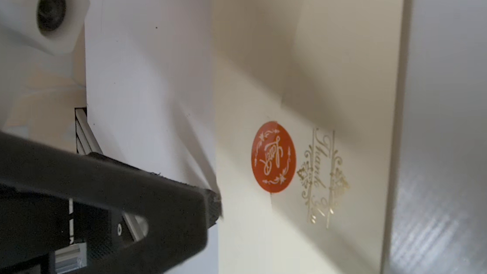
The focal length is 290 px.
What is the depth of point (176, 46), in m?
0.196
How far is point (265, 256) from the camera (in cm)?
15.1
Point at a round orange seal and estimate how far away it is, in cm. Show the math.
Pixel: (273, 150)
Opposite edges: (273, 121), (273, 192)
Span in pixels = 192 - 121 = 71 px
True span ~ 3.1 cm
Depth = focal length * true span / span in pixels = 290 * 3.1 / 71 = 12.7 cm
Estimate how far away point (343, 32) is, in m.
0.100
